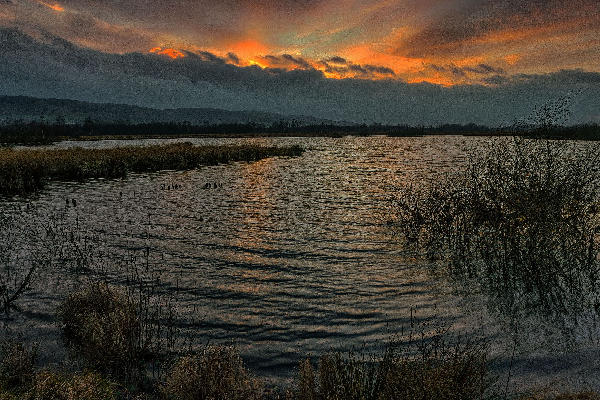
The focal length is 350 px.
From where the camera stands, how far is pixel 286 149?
68.6m

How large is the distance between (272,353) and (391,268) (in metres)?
5.79

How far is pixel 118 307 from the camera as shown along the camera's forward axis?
7.33 metres

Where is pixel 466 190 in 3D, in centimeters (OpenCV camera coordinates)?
(661, -34, 1349)

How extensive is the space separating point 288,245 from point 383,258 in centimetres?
382

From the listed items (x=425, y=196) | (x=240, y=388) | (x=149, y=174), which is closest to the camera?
(x=240, y=388)

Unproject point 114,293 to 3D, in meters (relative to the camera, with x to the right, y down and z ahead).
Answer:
(-4.05, 2.09, 7.99)

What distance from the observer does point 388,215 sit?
60.5 feet

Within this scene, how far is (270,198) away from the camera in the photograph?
79.4 feet

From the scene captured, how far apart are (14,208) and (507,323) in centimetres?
2113

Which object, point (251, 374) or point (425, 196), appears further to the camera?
point (425, 196)

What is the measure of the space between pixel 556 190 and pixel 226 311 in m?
9.77

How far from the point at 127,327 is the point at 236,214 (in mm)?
12983

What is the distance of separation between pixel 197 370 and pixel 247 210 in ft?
50.8

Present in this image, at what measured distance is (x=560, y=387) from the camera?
534 cm

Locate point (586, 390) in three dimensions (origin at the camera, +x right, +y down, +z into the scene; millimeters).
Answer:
(4487, 2971, 5109)

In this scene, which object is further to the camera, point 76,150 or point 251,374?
point 76,150

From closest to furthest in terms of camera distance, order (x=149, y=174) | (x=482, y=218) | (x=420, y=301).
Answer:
(x=420, y=301), (x=482, y=218), (x=149, y=174)

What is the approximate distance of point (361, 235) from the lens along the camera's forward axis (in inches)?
597

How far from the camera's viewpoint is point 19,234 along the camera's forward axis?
588 inches

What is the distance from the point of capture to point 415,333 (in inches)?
287

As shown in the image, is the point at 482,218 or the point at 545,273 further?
the point at 482,218

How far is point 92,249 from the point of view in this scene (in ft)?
42.8
